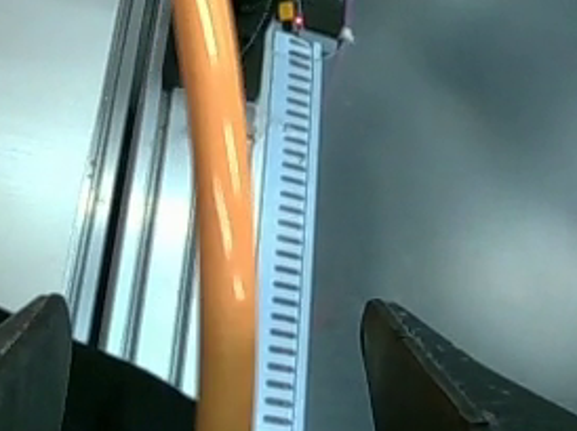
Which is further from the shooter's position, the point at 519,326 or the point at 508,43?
the point at 508,43

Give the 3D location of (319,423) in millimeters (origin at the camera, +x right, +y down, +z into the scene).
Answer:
(18, 129, 510)

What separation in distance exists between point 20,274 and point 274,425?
0.582 feet

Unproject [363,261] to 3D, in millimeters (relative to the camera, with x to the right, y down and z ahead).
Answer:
(51, 32, 572)

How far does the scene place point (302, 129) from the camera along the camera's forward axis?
1.959ft

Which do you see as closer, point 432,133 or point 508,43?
point 432,133

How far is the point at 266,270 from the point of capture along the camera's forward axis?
1.768ft

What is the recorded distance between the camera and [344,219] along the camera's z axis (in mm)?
580

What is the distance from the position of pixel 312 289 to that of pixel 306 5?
0.233m

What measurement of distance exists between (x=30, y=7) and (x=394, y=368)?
1.616 feet

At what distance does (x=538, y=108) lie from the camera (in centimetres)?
70.8

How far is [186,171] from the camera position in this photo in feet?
1.791

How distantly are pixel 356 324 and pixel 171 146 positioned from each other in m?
0.172

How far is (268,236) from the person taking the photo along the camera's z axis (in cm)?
54.9

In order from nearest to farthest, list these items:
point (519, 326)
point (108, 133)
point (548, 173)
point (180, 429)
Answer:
point (180, 429) < point (108, 133) < point (519, 326) < point (548, 173)

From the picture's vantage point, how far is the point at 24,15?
1.783 ft

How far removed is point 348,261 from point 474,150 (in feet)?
0.533

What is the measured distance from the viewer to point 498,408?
95 millimetres

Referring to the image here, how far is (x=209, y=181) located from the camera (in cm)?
12.6

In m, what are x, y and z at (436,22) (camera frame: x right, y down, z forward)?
(0.124, -0.163, 0.700)

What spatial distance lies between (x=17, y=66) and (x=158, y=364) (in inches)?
8.50

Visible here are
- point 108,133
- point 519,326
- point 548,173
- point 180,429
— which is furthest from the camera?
point 548,173
